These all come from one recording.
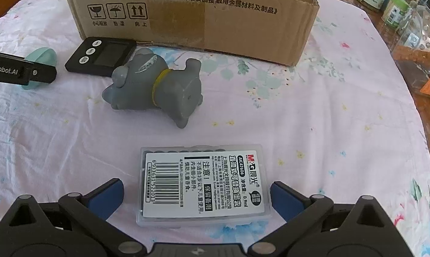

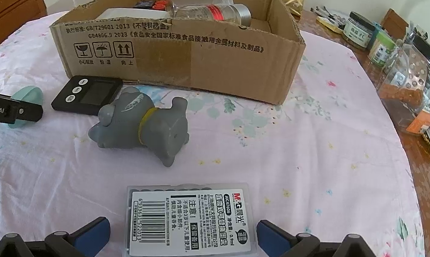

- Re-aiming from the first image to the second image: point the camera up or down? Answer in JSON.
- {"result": "up"}
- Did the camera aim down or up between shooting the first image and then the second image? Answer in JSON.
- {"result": "up"}
